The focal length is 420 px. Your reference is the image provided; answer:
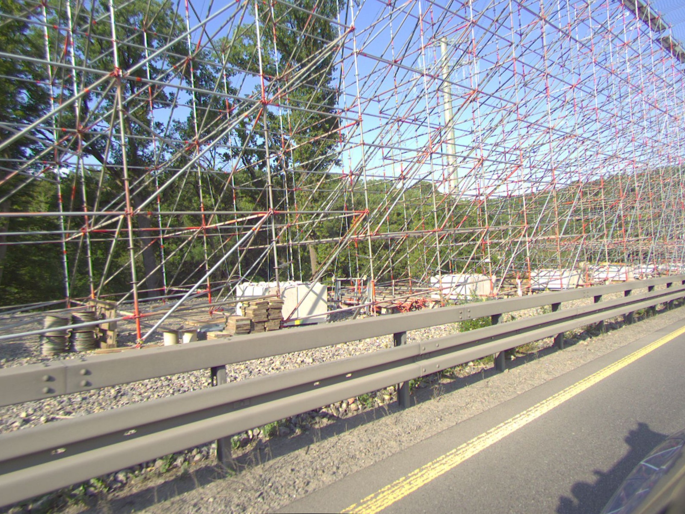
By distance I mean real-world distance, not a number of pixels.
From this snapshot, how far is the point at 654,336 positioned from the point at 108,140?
10.0 m

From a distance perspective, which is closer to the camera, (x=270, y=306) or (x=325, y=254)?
(x=270, y=306)

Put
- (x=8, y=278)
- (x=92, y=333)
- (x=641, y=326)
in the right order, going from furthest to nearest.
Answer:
(x=8, y=278) → (x=641, y=326) → (x=92, y=333)

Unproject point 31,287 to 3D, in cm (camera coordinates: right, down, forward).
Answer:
(-1984, 188, 2576)

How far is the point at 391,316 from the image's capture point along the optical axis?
9962 mm

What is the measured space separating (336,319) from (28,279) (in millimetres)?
24131

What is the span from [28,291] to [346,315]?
2982 centimetres

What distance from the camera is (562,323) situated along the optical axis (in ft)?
20.4

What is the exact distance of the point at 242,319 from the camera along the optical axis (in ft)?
23.7

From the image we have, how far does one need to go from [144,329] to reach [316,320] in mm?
3805

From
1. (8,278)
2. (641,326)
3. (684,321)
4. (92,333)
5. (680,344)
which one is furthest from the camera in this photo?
(8,278)

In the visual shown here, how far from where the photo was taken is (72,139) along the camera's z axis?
8.92m

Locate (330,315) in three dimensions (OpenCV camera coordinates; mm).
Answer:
(-292, 1297, 9841)

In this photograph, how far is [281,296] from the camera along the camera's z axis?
912cm

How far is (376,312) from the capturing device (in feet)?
38.4

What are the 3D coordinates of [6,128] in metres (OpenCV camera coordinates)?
(-5.30, -1.95, 6.32)

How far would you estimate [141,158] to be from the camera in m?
26.5

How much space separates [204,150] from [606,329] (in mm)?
7929

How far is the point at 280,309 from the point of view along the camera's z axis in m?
7.72

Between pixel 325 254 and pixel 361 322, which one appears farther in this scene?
pixel 325 254

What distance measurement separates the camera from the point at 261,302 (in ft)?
24.5

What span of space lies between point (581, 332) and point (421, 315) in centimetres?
379

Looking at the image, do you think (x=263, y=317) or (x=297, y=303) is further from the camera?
(x=297, y=303)
